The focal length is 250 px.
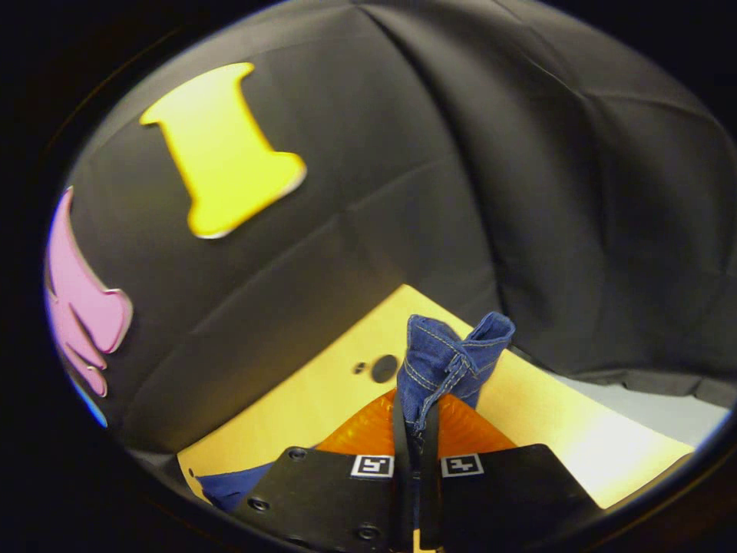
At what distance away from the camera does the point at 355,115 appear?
328 millimetres

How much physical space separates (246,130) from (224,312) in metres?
0.33

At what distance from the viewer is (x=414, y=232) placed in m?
0.47

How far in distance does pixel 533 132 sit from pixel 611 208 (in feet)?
0.70

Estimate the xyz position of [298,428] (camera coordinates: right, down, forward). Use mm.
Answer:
(-138, 299, 345)

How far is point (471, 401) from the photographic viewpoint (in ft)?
0.46

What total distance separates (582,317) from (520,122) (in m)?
0.54

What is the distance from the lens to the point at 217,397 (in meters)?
0.41

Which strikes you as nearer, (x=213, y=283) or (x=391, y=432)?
(x=391, y=432)

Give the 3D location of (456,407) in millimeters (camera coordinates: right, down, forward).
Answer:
(44, 79, 107)

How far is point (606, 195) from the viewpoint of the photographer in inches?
9.95

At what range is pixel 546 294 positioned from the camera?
0.48 meters

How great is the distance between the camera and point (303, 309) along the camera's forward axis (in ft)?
1.42

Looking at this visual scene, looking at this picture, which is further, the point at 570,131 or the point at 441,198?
the point at 441,198

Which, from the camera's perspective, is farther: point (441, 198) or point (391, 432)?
point (441, 198)

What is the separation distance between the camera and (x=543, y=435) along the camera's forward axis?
0.17 meters

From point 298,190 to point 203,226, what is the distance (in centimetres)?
15.8
